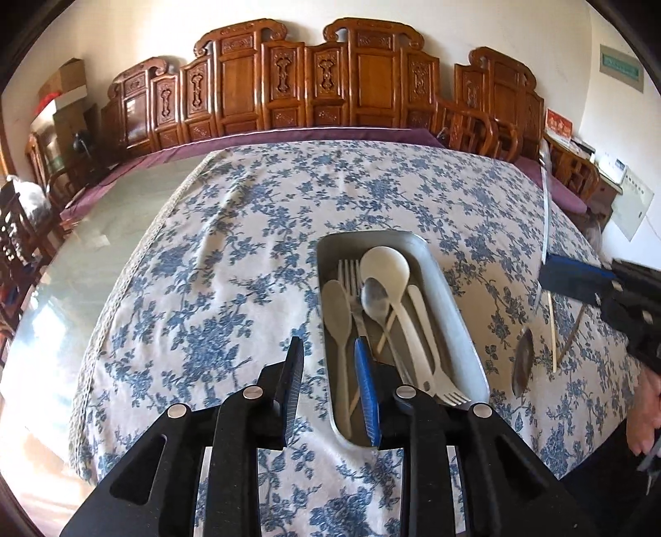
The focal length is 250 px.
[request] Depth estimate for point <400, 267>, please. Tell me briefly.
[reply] Point <400, 267> has a depth from the camera of 0.275 meters.
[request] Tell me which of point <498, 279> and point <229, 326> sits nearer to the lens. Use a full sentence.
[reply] Measured from the camera, the closer of point <498, 279> and point <229, 326> is point <229, 326>.
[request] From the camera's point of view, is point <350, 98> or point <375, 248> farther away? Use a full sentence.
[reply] When point <375, 248> and point <350, 98> are compared by camera distance, the farther is point <350, 98>.
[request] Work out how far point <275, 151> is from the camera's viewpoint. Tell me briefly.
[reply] The camera is separated from point <275, 151> by 0.584 meters.
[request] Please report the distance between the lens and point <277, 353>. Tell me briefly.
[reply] Judging by eye, point <277, 353> is 0.237 meters from the camera.
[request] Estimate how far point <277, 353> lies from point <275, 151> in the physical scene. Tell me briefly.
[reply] Point <275, 151> and point <277, 353> are 0.540 meters apart.
